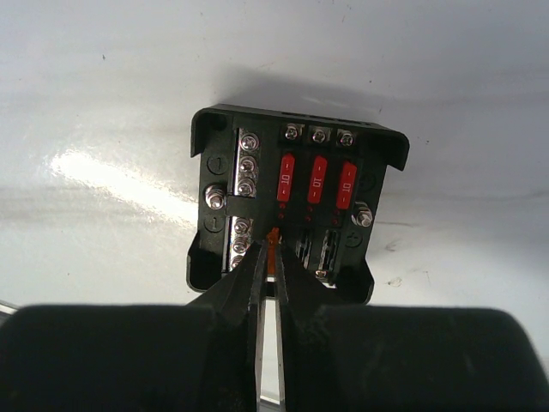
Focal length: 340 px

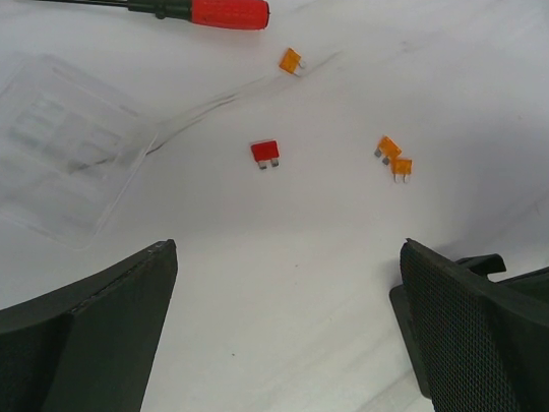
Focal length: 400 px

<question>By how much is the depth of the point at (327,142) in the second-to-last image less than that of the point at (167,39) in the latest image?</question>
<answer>135 mm.</answer>
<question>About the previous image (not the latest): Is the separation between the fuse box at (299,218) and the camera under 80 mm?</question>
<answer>No.</answer>
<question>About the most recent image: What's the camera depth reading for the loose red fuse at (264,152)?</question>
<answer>285 mm.</answer>
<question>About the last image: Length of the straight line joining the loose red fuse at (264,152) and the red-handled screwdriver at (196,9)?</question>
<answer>110 mm.</answer>
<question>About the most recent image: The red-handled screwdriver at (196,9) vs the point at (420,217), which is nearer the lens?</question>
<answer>The red-handled screwdriver at (196,9).</answer>
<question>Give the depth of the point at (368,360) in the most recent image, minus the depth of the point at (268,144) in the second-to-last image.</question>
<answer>138 mm.</answer>
